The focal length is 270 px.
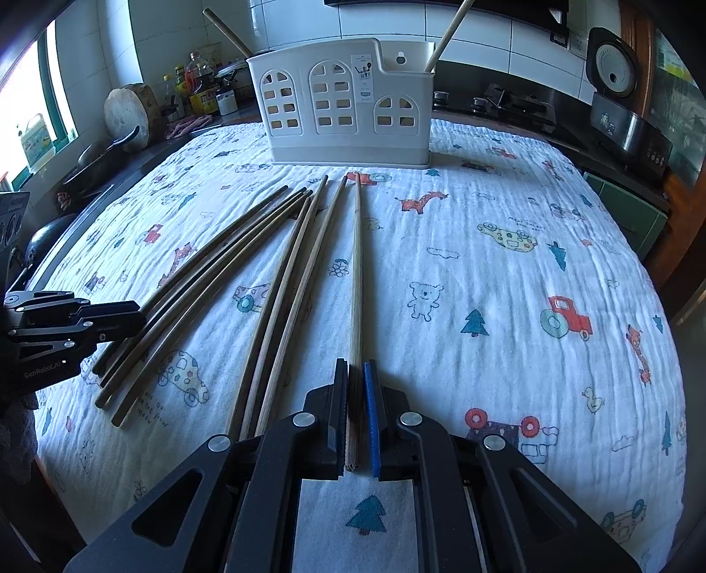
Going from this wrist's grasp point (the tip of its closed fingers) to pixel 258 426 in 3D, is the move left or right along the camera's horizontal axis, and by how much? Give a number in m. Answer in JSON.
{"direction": "left", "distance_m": 0.044}

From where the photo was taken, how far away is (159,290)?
16.7 cm

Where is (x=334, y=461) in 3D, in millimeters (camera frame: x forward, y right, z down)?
(64, -5, 43)

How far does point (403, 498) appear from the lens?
0.294ft

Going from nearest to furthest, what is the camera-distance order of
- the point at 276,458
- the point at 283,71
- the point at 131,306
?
the point at 276,458 < the point at 131,306 < the point at 283,71

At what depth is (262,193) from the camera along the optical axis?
0.24 m

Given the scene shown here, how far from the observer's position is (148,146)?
2.116 feet

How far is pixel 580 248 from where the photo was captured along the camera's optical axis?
0.17m

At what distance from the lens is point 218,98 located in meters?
0.64

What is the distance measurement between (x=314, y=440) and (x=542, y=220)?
24.9 centimetres

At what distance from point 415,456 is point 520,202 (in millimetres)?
246

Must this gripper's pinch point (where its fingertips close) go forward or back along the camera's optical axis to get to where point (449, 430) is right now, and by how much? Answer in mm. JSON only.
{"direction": "back", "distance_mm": 23}

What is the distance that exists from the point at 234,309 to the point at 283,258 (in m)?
0.05

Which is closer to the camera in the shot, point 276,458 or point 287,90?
point 276,458

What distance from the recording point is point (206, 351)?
13.9 cm

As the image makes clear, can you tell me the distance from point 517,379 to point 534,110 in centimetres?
86.1

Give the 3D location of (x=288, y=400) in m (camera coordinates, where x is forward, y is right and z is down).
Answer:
(0.121, -0.030, 0.048)

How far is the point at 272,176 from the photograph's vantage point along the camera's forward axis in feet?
0.88

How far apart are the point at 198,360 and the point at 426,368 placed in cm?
12.4

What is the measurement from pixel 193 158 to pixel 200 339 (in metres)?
0.41

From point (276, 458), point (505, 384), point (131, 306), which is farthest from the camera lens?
point (131, 306)

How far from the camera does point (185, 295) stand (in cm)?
16.2

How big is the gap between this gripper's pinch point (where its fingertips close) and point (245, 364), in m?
0.06

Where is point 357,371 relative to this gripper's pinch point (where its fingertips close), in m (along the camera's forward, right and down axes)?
(-0.004, 0.001, -0.003)

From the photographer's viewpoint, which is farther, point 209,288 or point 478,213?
point 478,213

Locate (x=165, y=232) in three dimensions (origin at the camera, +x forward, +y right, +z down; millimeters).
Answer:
(226, -191, -70)

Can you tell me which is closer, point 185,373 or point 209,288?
point 185,373
